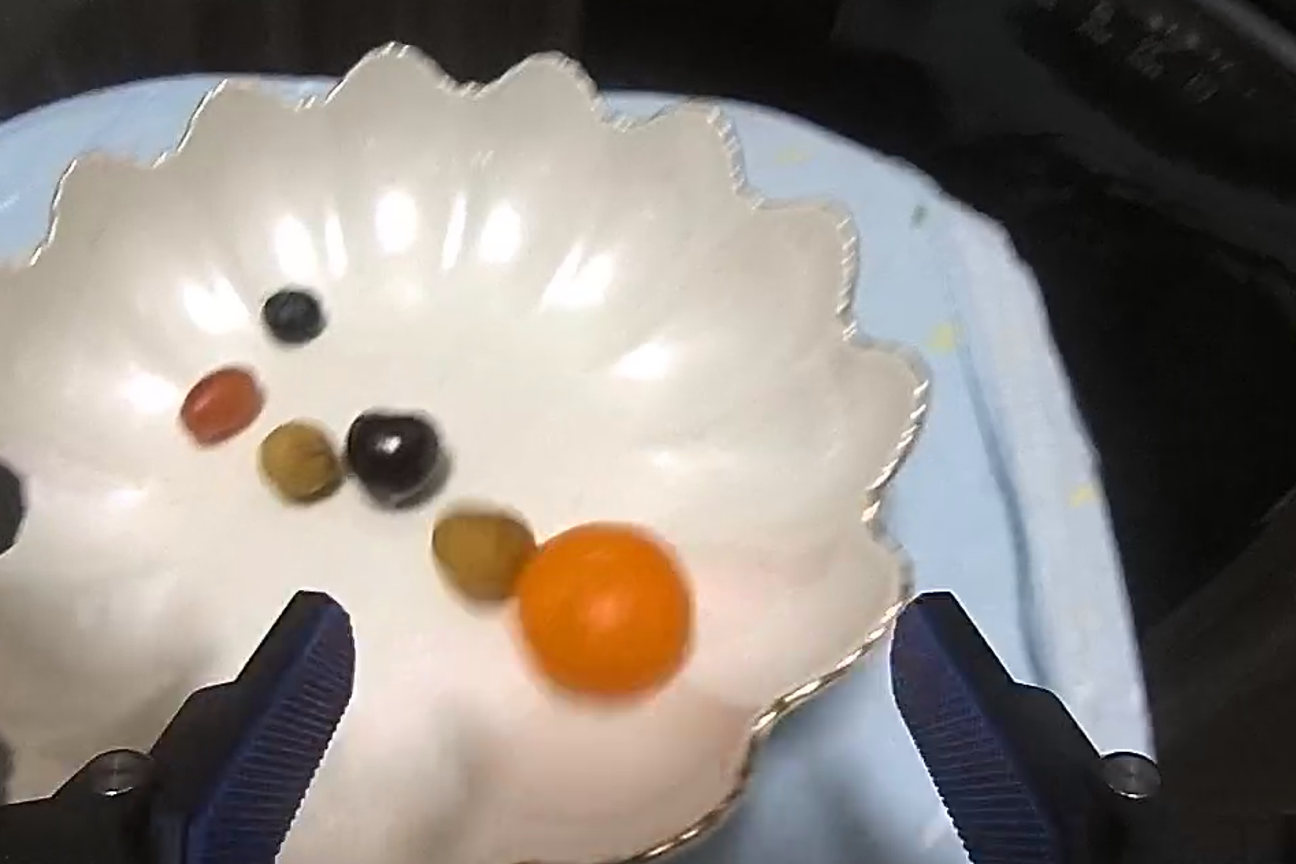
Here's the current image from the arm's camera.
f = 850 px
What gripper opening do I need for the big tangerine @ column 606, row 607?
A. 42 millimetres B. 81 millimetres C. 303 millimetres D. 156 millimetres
A
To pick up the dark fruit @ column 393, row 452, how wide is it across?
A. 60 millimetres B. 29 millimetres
B
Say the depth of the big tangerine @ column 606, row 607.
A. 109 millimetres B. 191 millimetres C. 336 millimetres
B
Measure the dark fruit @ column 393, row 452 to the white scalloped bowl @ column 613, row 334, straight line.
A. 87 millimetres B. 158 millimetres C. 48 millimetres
A
